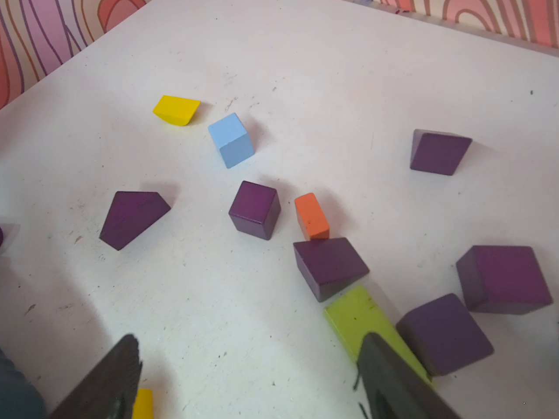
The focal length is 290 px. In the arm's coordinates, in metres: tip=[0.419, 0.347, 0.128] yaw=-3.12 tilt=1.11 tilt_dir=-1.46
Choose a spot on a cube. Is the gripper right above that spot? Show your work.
Cube: pixel (255, 209)
Spot straight below the gripper: (283, 383)
Offset right in the picture ≈ -0.011 m
Offset up in the picture ≈ 0.102 m
Picture right, in the arm's axes = (cos(yaw), sin(yaw)) = (cos(-3.12), sin(-3.12)) = (-1.000, -0.022)
Picture up, in the arm's axes = (-sin(yaw), cos(yaw)) = (0.022, -1.000)
Move = offset right * picture right + offset up * picture up = -0.011 * (-1.000, -0.022) + 0.102 * (0.022, -1.000) = (0.013, -0.102) m
Goal = tip + move = (0.419, 0.347) + (0.013, -0.102) = (0.432, 0.245) m
Length of the move = sqrt(0.013^2 + (-0.102)^2) = 0.103 m
Lined up (within 0.02 m)? 0.103 >= 0.02, so no
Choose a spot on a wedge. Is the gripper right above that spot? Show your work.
Wedge: pixel (133, 217)
Spot straight below the gripper: (283, 383)
Offset right in the picture ≈ -0.120 m
Offset up in the picture ≈ 0.113 m
Picture right, in the arm's axes = (cos(yaw), sin(yaw)) = (cos(-3.12), sin(-3.12)) = (-1.000, -0.022)
Picture up, in the arm's axes = (-sin(yaw), cos(yaw)) = (0.022, -1.000)
Move = offset right * picture right + offset up * picture up = -0.120 * (-1.000, -0.022) + 0.113 * (0.022, -1.000) = (0.122, -0.110) m
Goal = tip + move = (0.419, 0.347) + (0.122, -0.110) = (0.541, 0.237) m
Length of the move = sqrt(0.122^2 + (-0.110)^2) = 0.164 m
Lined up (within 0.02 m)? 0.164 >= 0.02, so no
